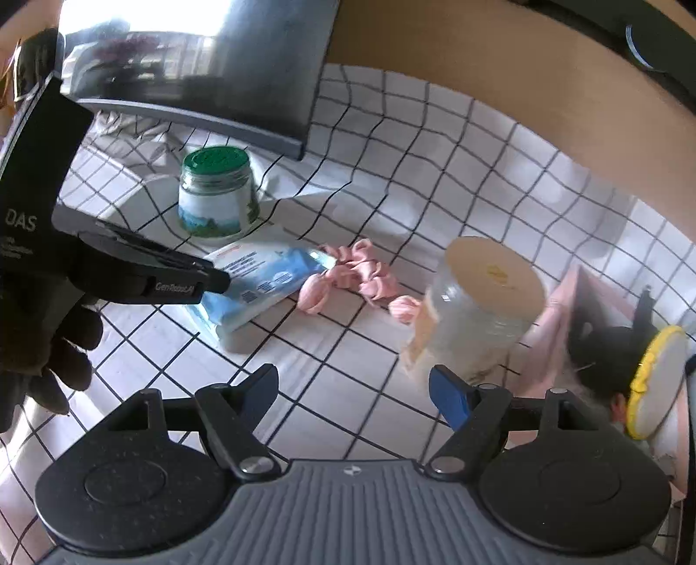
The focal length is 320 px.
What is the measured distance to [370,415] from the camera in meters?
0.201

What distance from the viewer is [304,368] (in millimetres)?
217

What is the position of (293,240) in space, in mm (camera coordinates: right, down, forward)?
(-53, -55, 309)

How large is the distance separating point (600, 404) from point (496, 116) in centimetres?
28.4

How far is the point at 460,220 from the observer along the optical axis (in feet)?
1.051

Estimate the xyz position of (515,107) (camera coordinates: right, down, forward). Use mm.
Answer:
(177, -200, 265)

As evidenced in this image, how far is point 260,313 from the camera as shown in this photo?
243 mm

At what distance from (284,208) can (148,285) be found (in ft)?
0.731

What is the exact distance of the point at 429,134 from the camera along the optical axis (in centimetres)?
31.2

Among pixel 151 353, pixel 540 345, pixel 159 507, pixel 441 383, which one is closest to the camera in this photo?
pixel 159 507

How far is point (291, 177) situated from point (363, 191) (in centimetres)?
9.0

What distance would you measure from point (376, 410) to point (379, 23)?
0.393 meters

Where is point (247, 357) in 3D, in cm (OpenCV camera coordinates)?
(-6.8, 4.2, 21.3)

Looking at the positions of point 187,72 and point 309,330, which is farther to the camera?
point 187,72

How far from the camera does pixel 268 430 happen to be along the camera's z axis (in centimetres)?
18.1

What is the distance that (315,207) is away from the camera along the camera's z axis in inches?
13.30

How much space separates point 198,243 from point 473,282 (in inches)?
9.69

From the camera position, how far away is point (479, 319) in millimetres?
167

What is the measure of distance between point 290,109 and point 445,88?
151 mm

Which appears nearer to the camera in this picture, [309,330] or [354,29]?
[309,330]

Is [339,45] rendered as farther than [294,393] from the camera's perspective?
Yes

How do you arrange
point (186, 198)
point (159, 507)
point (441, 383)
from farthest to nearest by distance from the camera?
1. point (186, 198)
2. point (441, 383)
3. point (159, 507)

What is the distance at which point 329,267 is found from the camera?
284mm
